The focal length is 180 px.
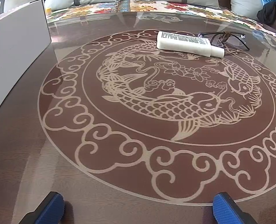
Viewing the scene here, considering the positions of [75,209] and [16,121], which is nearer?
[75,209]

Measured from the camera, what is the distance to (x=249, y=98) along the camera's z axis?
186 mm

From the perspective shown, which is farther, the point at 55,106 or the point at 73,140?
the point at 55,106

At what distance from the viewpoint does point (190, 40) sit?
26.2cm

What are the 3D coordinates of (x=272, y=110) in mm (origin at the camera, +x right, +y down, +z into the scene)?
(165, -10, 175)

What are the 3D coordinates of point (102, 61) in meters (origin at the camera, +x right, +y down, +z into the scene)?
(-0.048, -0.070, 0.236)

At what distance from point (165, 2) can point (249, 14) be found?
0.632 metres

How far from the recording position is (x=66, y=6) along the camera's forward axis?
3.214 feet

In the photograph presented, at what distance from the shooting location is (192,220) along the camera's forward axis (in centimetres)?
9.5

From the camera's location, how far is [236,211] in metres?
0.074

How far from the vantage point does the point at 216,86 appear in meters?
0.198

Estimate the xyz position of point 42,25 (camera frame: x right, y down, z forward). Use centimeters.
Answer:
(-17.5, -17.1, 27.0)

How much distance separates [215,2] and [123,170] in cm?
134.4

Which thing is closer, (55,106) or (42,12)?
(55,106)

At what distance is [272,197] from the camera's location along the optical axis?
0.330 ft

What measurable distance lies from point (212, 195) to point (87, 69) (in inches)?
7.91

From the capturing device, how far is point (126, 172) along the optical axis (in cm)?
12.1

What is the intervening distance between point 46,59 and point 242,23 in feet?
3.357

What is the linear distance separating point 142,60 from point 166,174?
16.4 centimetres

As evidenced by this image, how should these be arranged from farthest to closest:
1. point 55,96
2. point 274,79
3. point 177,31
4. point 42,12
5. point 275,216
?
point 177,31
point 42,12
point 274,79
point 55,96
point 275,216

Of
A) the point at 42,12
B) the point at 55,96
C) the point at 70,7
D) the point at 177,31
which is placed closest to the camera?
the point at 55,96

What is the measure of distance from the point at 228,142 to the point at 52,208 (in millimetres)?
145

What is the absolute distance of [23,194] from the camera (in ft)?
0.344
